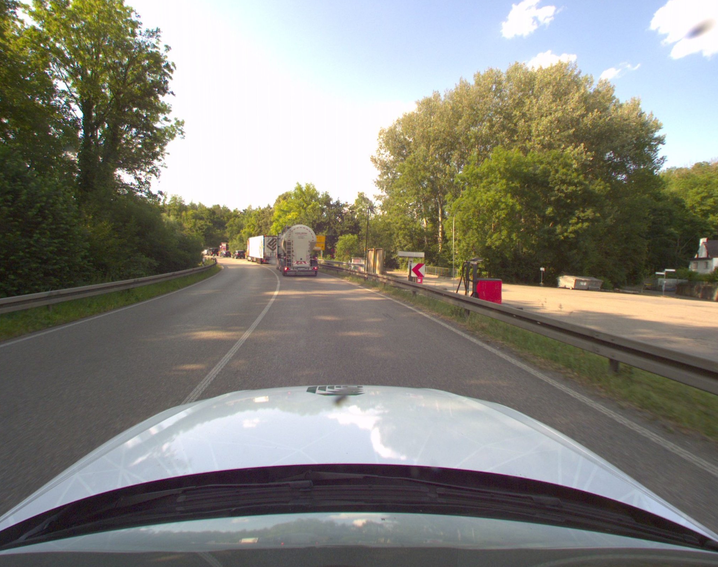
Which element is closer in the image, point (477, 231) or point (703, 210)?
point (477, 231)

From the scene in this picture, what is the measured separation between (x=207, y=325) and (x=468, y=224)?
35.8m

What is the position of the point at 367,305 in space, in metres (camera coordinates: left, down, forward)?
(-0.20, 0.65, 10.67)

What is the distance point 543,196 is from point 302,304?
125 feet

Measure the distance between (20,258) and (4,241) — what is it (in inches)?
22.5

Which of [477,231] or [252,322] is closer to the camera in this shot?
[252,322]

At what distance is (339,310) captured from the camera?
9662 millimetres

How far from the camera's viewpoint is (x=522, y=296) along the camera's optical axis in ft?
72.5

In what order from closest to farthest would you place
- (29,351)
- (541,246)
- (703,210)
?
(29,351) < (541,246) < (703,210)

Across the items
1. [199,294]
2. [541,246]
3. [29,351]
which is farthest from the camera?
[541,246]

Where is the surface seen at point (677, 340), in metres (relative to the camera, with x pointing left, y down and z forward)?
(-8.73, 1.52, 10.50)

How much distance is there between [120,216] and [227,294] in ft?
30.1

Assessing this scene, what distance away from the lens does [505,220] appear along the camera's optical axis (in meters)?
37.9

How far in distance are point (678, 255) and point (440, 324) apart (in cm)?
10338

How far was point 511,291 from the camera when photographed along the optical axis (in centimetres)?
2624

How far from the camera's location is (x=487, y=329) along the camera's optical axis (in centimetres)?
715

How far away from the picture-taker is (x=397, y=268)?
57506 millimetres

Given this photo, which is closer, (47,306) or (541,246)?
(47,306)

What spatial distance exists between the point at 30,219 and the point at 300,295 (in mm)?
8317

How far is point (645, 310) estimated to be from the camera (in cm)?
1807

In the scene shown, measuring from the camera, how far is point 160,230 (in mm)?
18454

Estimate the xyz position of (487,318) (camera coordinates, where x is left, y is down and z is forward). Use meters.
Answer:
(-3.00, 0.81, 8.55)

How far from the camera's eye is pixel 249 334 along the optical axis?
21.7ft
